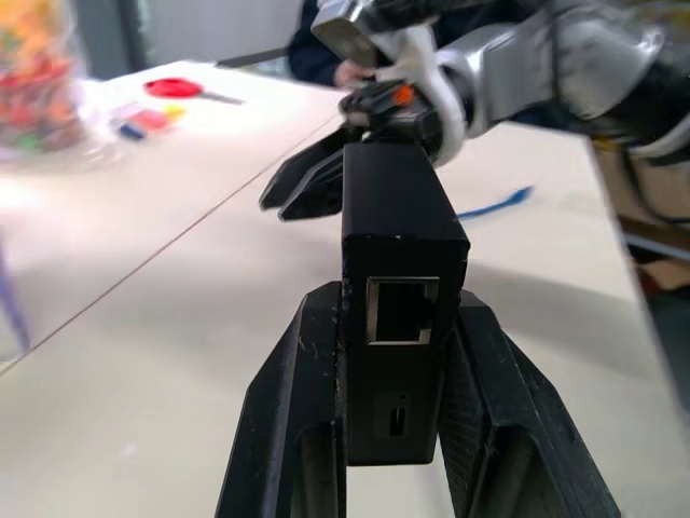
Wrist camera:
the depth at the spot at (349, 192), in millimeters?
83
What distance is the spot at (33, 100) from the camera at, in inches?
15.0
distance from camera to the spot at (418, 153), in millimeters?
106
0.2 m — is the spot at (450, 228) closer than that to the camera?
yes
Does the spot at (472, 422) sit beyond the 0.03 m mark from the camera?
yes
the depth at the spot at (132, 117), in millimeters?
490
